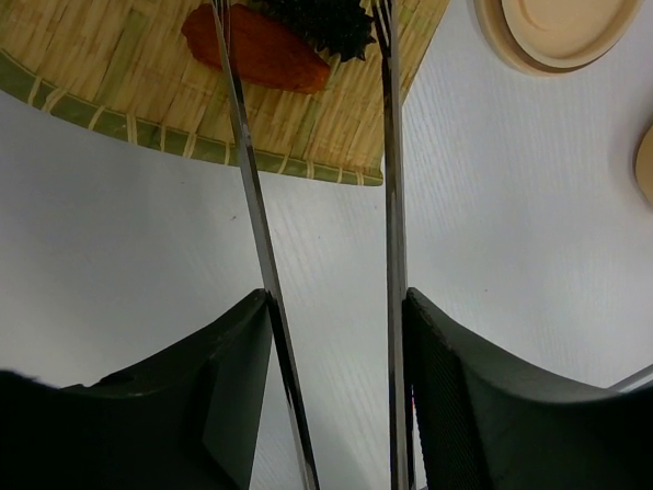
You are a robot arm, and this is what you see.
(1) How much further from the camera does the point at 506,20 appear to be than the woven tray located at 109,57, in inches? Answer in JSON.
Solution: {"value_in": 1.8}
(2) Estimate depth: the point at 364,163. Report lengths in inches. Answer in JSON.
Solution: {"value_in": 8.9}
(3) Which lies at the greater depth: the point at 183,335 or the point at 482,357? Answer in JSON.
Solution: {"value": "point at 183,335"}
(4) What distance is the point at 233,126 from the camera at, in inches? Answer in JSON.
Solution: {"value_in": 8.0}
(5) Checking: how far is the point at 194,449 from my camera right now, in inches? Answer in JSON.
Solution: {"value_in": 2.9}
